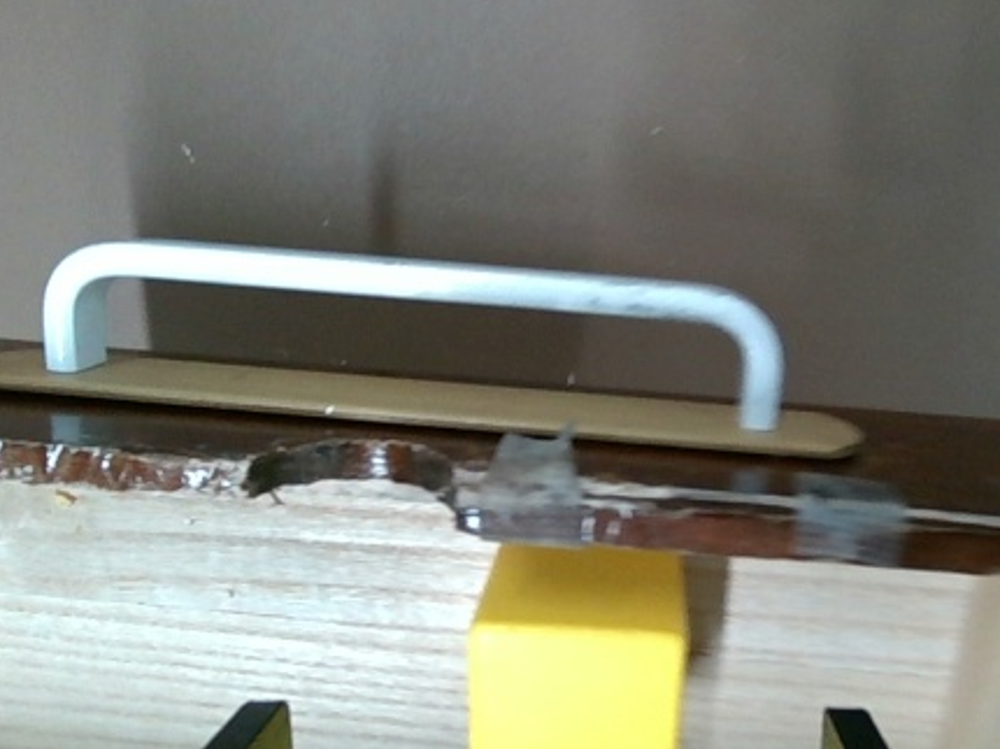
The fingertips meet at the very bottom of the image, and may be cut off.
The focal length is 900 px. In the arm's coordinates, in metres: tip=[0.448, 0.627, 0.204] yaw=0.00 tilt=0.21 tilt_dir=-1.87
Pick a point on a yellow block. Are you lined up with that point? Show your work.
Yellow block: pixel (580, 629)
Spot straight below the gripper: (623, 386)
Offset right in the picture ≈ -0.001 m
Offset up in the picture ≈ -0.008 m
Picture right, in the arm's axes = (cos(yaw), sin(yaw)) = (cos(0.00), sin(0.00)) = (1.000, 0.000)
Picture up, in the arm's axes = (-sin(yaw), cos(yaw)) = (0.000, 1.000)
Move = offset right × picture right + offset up × picture up = -0.001 × (1.000, 0.000) + (-0.008) × (0.000, 1.000) = (-0.001, -0.008) m
New position = tip + move = (0.448, 0.627) + (-0.001, -0.008) = (0.447, 0.619) m
Length of the move = √((-0.001)² + (-0.008)²) = 0.008 m
Lined up (within 0.02 m)? 0.008 < 0.02, so yes
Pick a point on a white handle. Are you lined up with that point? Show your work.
White handle: pixel (84, 275)
Spot straight below the gripper: (623, 386)
Offset right in the picture ≈ -0.113 m
Offset up in the picture ≈ 0.073 m
Picture right, in the arm's axes = (cos(yaw), sin(yaw)) = (cos(0.00), sin(0.00)) = (1.000, 0.000)
Picture up, in the arm's axes = (-sin(yaw), cos(yaw)) = (0.000, 1.000)
Move = offset right × picture right + offset up × picture up = -0.113 × (1.000, 0.000) + 0.073 × (0.000, 1.000) = (-0.113, 0.073) m
New position = tip + move = (0.448, 0.627) + (-0.113, 0.073) = (0.335, 0.700) m
Length of the move = √((-0.113)² + 0.073²) = 0.135 m
Lined up (within 0.02 m)? 0.135 ≥ 0.02, so no
